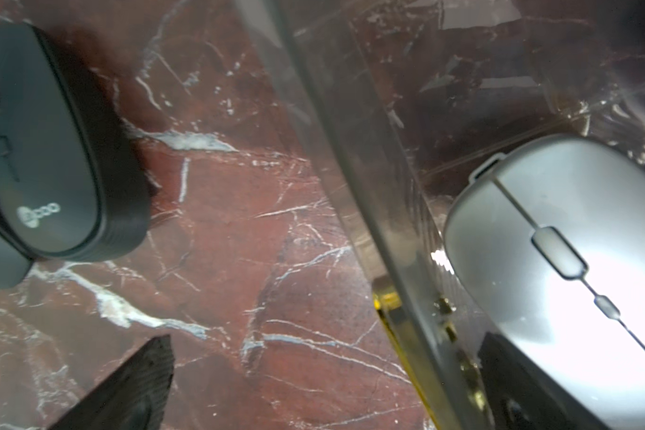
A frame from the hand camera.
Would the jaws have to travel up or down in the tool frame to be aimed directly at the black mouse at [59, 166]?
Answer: up
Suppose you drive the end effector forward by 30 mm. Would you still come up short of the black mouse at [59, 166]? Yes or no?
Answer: yes
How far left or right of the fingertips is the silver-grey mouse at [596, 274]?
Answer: right 8.3 cm
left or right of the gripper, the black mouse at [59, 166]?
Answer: left
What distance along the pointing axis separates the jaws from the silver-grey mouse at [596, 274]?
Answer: roughly 1.1 cm
